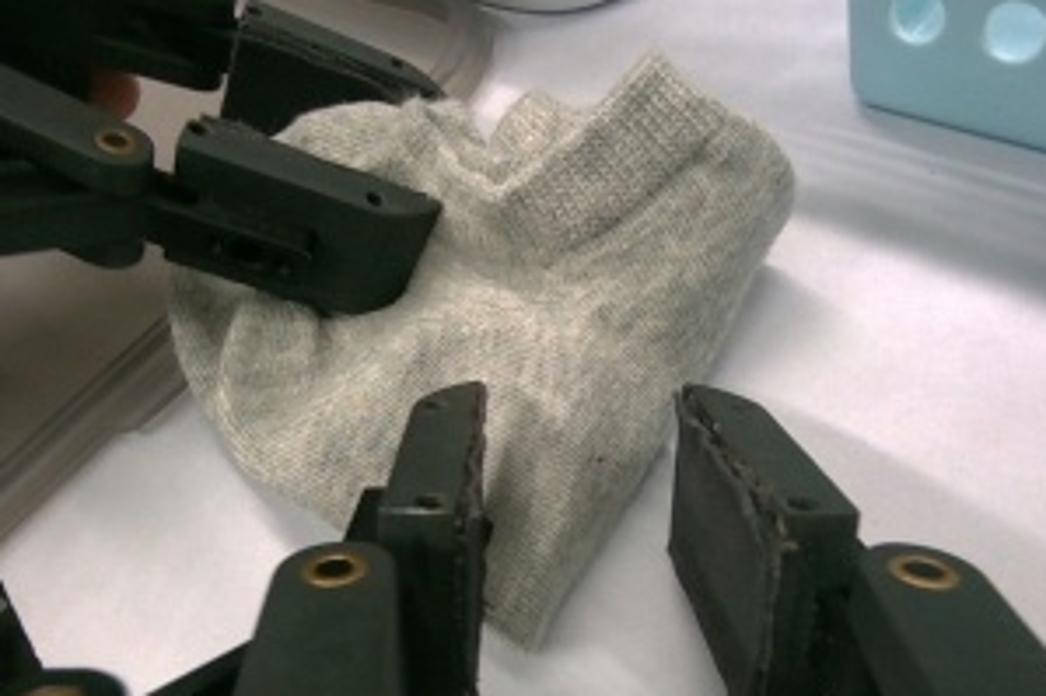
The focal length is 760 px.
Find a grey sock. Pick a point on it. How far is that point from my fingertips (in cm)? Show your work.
Where the fingertips would meet: at (575, 443), depth: about 11.2 cm
Grey sock: at (617, 201), depth: about 9.9 cm
Forward = object depth - fingertip depth = 9.9 - 11.2 = -1.3 cm
Right of the fingertips: about 0.4 cm
Down from the fingertips: about -3.2 cm
Total distance = sqrt(forward^2 + right^2 + down^2) = sqrt((-1.3)^2 + 0.4^2 + (-3.2)^2) = 3.5 cm
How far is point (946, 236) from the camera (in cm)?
12.3
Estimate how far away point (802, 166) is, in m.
0.14
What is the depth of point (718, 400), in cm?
8.8
